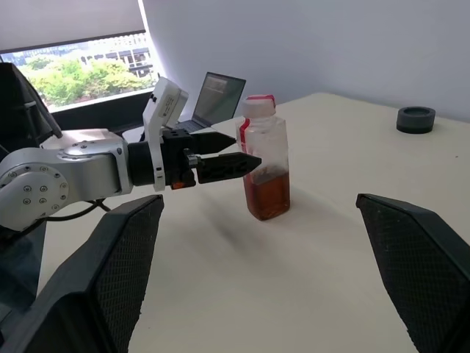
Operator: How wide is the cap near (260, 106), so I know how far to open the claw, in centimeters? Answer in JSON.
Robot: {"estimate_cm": 3.9}
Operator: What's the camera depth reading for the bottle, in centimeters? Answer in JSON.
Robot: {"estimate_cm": 34.3}
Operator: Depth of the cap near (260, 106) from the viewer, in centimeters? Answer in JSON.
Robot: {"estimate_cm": 34.2}
